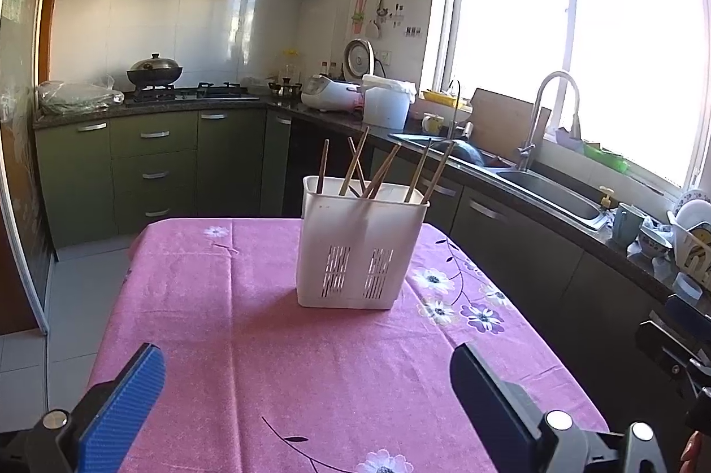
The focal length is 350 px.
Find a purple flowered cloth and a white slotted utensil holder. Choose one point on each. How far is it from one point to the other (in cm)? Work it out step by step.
Purple flowered cloth: pixel (254, 379), depth ≈ 33.6 cm
White slotted utensil holder: pixel (359, 249), depth ≈ 40.4 cm
Offset in the image plane ≈ 17.6 cm
Depth offset = 40.4 - 33.6 = 6.8 cm
Distance = sqrt(offset in the image plane^2 + depth offset^2) = sqrt(17.6^2 + 6.8^2) = 18.9 cm
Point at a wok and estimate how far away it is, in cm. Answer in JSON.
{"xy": [155, 77], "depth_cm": 157.7}
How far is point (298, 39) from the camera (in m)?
2.195
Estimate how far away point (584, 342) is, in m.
0.651
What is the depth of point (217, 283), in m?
0.472
